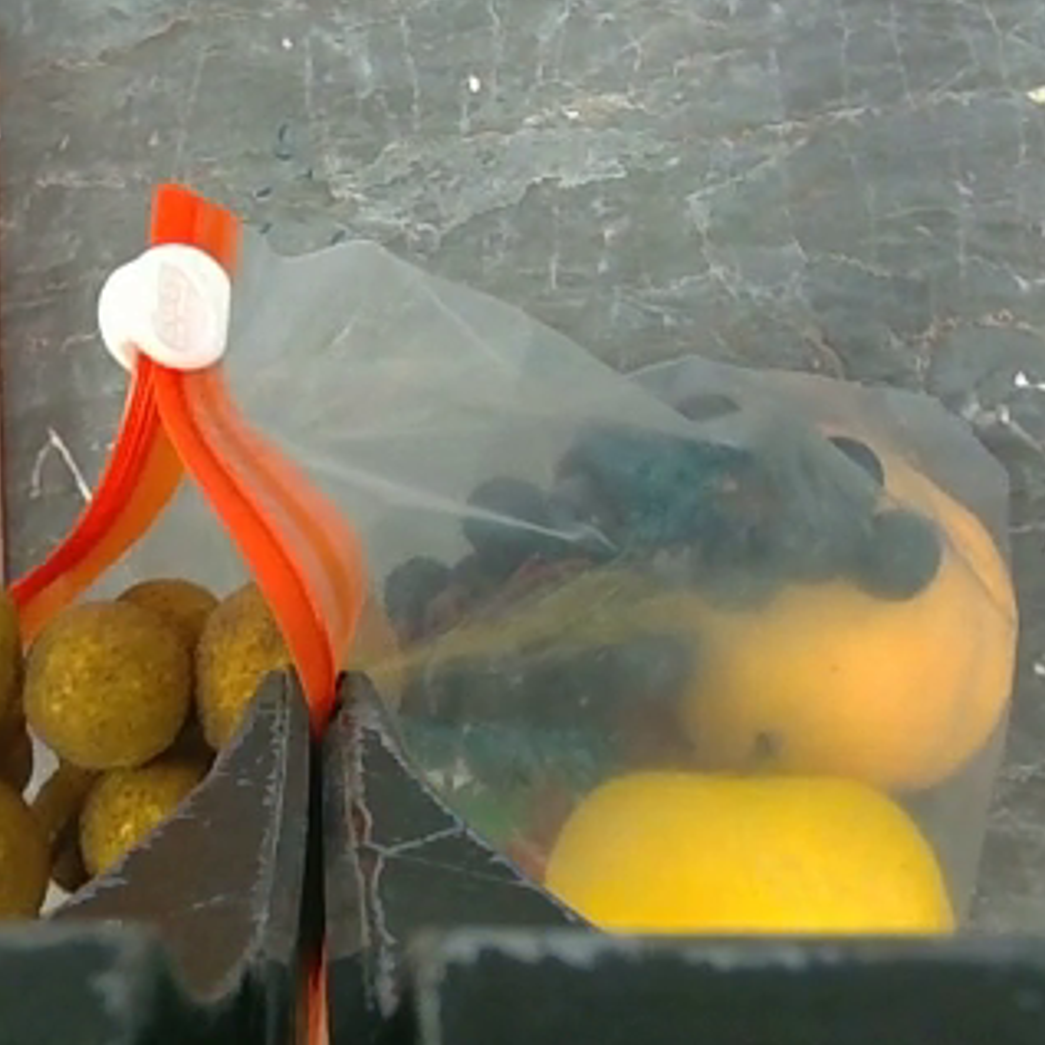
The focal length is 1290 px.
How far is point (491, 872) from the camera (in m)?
0.089
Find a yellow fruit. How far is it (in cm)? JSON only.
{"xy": [908, 721], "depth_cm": 31.3}
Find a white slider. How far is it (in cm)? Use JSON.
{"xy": [162, 310], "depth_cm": 14.7}
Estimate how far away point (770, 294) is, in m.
0.362
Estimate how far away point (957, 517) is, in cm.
32.9
